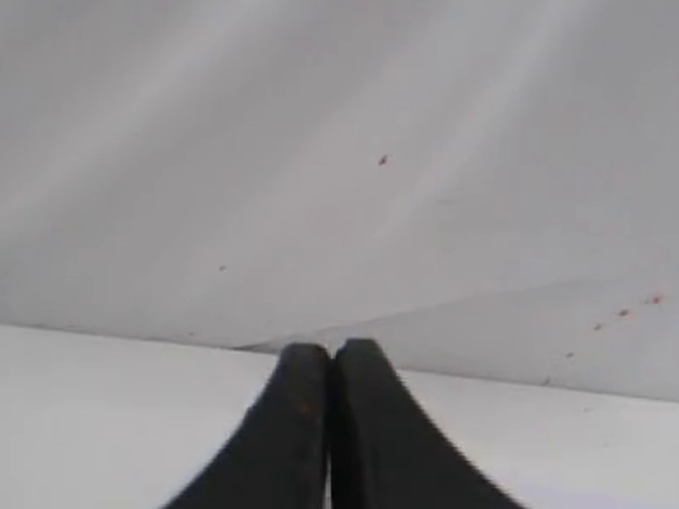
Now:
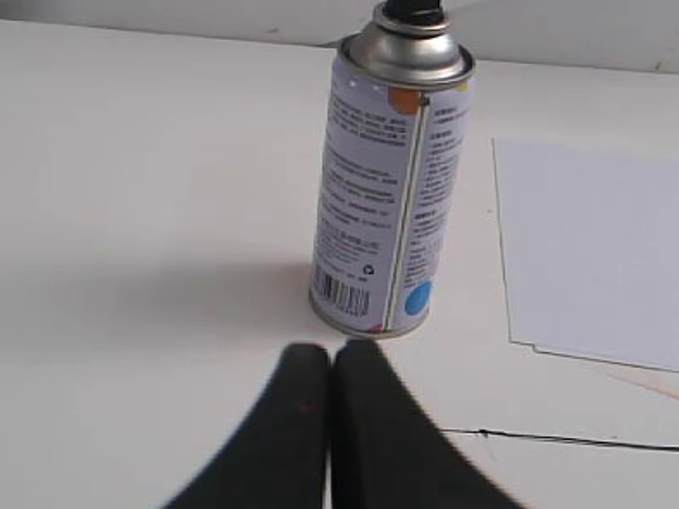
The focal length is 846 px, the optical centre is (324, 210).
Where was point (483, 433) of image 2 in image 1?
out of view
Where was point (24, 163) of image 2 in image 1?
out of view
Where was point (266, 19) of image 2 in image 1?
[185, 323]
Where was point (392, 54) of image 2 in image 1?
hidden
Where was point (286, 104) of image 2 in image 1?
[198, 416]
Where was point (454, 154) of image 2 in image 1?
out of view
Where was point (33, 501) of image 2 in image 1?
out of view
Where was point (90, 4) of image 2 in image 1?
[15, 303]
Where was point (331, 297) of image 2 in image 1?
out of view
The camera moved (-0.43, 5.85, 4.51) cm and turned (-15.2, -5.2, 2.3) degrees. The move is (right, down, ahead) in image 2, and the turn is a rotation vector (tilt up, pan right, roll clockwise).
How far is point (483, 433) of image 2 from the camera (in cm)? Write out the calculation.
Match in image 1: out of view, so can't triangulate
Depth by eye ≈ 35.7 cm
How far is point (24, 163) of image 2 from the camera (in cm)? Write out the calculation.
Match in image 1: out of view, so can't triangulate
Depth by eye ≈ 50.4 cm
